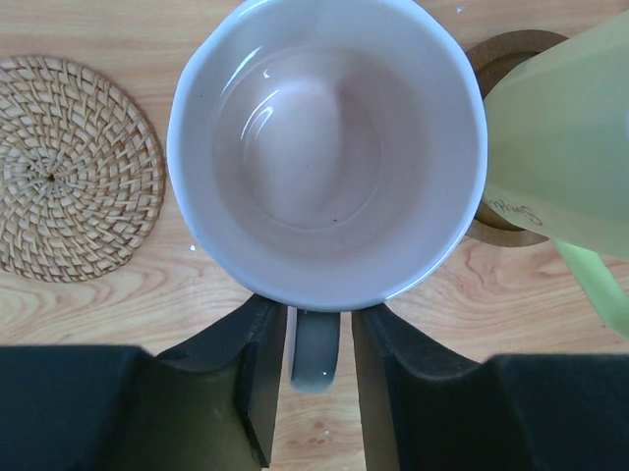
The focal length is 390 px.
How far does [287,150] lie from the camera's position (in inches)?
6.06

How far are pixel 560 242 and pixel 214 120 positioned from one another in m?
0.15

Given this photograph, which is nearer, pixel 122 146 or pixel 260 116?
pixel 260 116

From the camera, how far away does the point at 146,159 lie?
0.606ft

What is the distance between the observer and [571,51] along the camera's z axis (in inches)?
4.60

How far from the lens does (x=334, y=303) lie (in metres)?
0.11

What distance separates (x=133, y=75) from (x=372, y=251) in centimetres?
14.5

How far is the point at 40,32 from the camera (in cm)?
17.4

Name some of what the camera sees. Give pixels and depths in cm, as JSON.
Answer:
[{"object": "pale pink ceramic mug", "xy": [324, 147], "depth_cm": 15.4}, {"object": "woven tan round coaster", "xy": [69, 167], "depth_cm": 18.2}, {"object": "pale green-white mug", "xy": [560, 129], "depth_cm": 11.0}]

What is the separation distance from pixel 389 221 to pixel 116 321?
157mm

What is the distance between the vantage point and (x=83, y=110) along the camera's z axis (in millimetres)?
178

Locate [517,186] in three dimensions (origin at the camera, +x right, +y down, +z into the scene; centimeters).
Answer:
(7.1, -1.9, 13.8)

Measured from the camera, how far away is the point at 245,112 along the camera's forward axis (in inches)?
5.52

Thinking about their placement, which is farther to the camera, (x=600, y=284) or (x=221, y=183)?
(x=600, y=284)

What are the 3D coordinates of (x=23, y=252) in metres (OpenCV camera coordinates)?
(-0.147, 0.007, 0.187)

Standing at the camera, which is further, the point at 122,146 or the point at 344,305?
the point at 122,146

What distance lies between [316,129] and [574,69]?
0.09 metres

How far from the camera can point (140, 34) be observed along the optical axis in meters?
0.18
